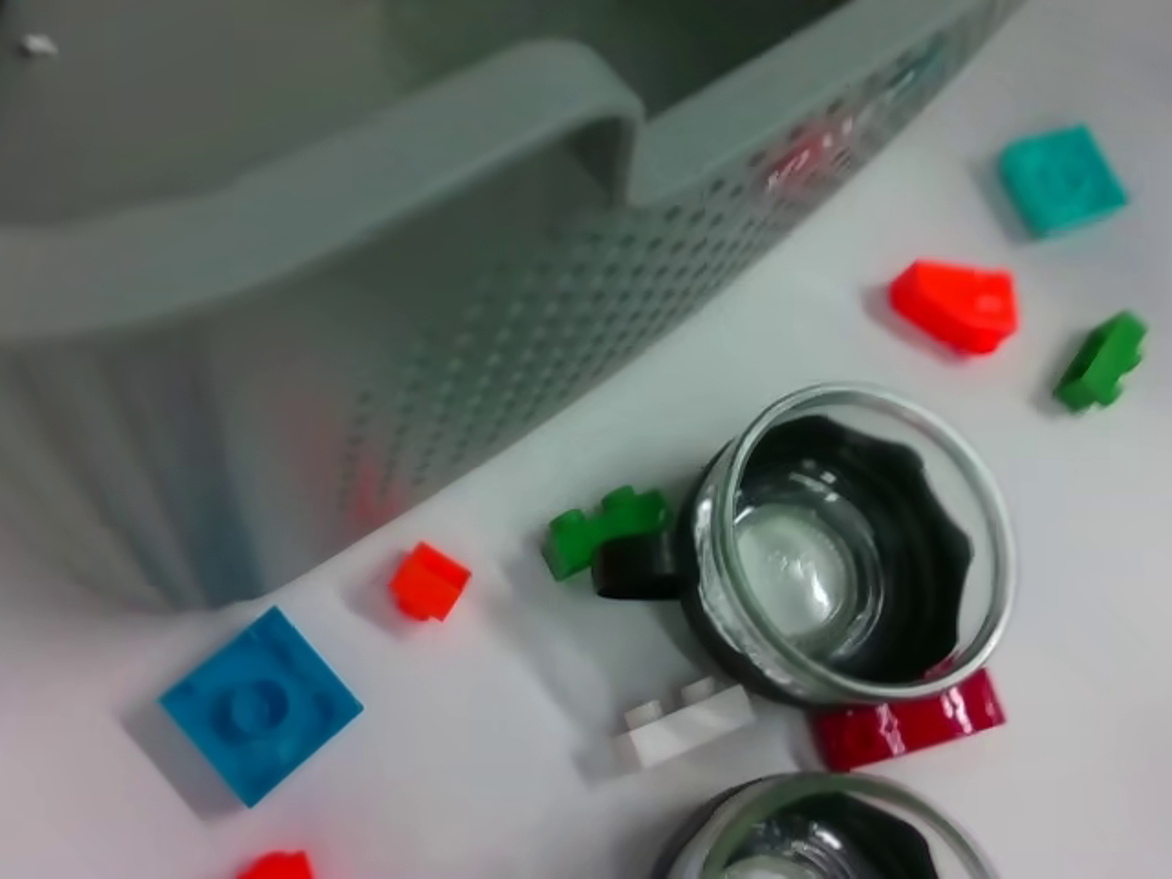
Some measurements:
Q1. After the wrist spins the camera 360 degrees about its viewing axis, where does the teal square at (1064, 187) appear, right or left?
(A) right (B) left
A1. (A)

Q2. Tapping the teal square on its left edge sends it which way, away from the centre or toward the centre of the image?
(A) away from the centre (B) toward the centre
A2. (A)

